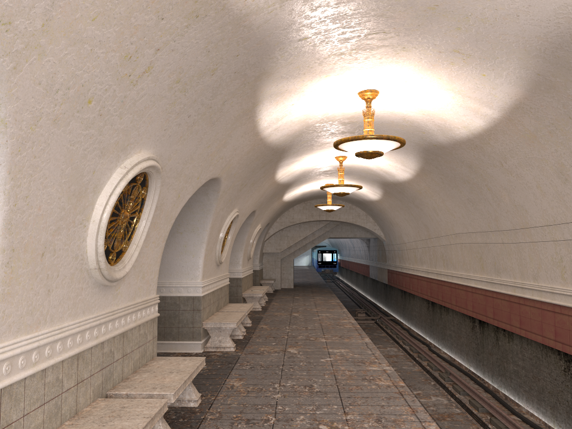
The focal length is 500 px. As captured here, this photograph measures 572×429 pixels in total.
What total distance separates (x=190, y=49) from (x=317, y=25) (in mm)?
1444

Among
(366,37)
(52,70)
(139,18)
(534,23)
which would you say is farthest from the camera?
(366,37)

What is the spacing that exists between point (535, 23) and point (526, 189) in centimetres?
360

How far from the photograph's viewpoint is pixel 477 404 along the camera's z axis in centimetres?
875

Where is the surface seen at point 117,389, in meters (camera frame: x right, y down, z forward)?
(-1.54, 1.60, 4.52)

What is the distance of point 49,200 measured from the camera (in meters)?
3.17

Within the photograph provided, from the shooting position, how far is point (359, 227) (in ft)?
72.5

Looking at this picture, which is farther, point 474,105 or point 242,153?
point 242,153

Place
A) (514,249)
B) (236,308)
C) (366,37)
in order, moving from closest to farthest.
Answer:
(366,37), (514,249), (236,308)

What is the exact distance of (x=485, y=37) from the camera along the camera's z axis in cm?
494

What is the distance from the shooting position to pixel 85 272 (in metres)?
3.95

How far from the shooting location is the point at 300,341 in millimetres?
9738

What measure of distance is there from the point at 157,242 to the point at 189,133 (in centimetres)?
144

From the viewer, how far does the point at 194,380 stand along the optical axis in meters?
6.76

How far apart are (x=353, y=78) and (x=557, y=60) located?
239 centimetres

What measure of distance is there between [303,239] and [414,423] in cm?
1785

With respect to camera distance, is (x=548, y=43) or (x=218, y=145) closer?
(x=548, y=43)

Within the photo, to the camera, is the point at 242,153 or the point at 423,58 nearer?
the point at 423,58

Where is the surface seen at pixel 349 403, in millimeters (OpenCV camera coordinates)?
(739, 2196, 5771)

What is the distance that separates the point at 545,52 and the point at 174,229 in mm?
6183

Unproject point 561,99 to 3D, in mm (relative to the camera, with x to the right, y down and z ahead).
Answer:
(2956, -1231, 5312)

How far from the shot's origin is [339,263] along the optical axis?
4941cm

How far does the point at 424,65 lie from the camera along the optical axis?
5.92m
